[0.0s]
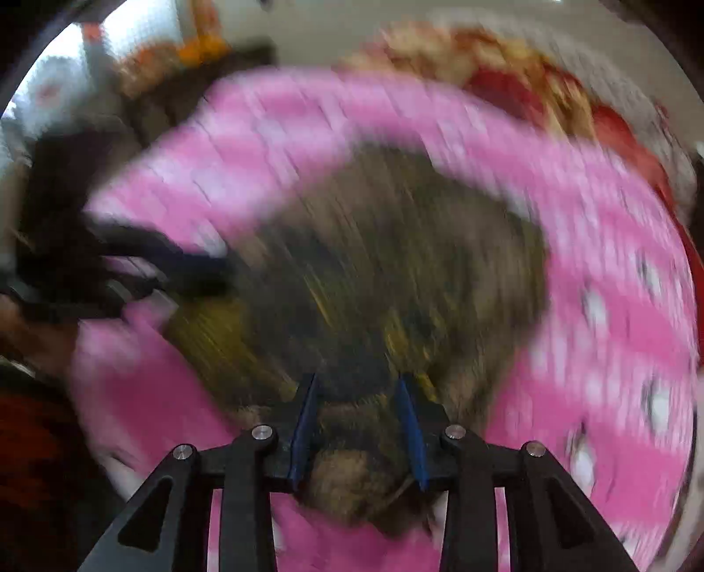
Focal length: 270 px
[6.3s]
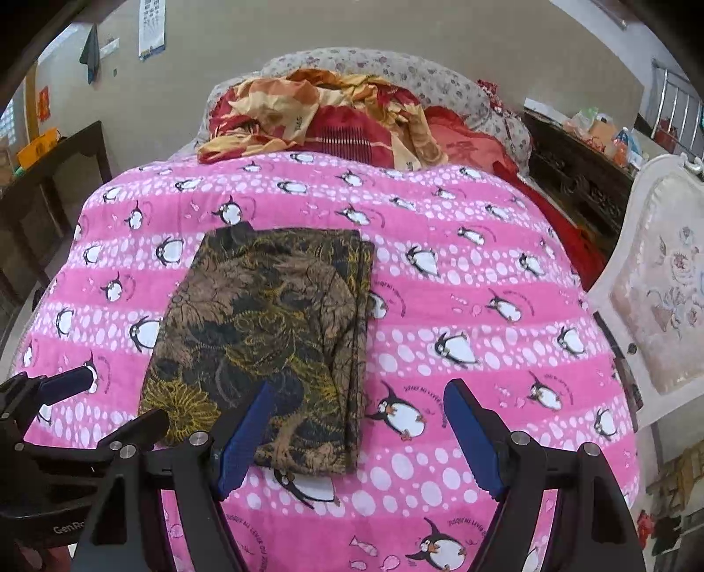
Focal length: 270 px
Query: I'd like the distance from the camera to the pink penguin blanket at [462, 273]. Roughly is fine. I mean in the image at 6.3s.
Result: 15 inches
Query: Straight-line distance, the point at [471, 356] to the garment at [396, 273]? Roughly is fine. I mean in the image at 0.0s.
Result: 3 inches
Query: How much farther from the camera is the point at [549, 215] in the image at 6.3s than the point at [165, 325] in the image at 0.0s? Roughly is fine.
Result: 15 inches
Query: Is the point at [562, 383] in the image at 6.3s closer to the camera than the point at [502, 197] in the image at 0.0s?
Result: No
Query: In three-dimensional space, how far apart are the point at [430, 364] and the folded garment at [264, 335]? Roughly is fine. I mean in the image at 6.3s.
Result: 7 inches
